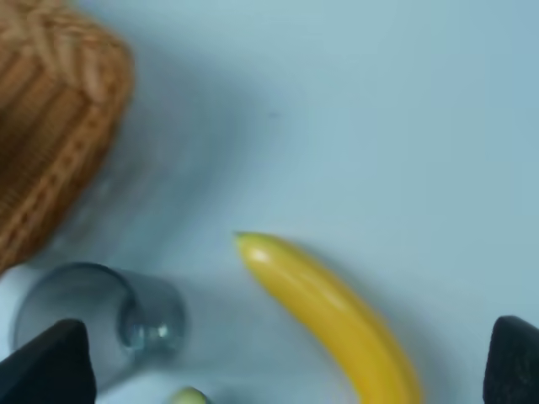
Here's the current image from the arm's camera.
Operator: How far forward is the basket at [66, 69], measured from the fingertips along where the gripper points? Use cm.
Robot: Roughly 27.0 centimeters
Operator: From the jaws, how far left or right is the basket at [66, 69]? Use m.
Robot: 0.136 meters to the left
